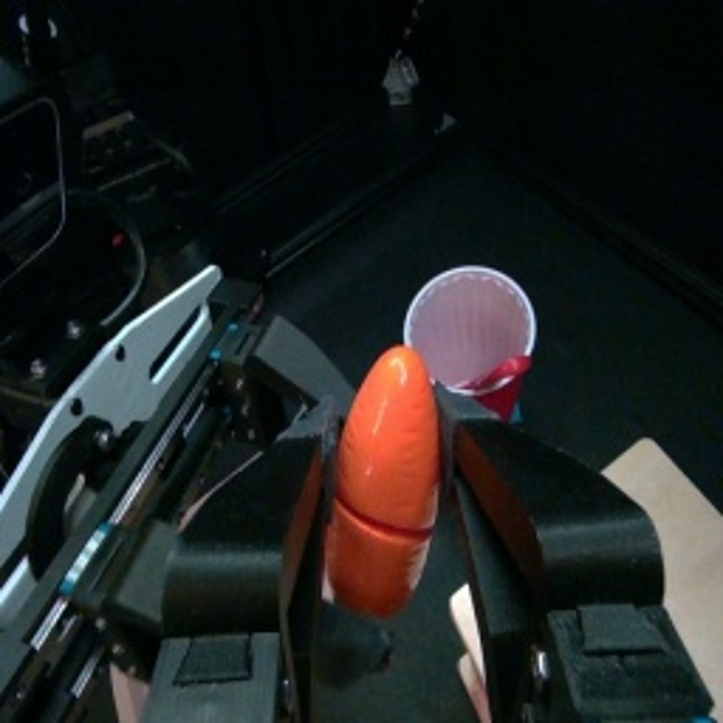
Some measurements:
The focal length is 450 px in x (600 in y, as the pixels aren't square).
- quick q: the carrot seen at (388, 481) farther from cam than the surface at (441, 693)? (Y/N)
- N
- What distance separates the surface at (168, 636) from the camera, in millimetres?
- Looks like 71 mm.
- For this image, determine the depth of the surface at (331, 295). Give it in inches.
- 22.3 in.
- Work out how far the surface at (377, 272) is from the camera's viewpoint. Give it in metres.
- 0.570 m.
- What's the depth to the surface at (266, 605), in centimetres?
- I'd estimate 7.1 cm.
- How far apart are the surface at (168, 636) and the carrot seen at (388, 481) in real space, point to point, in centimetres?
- Roughly 6.2 cm in a straight line.
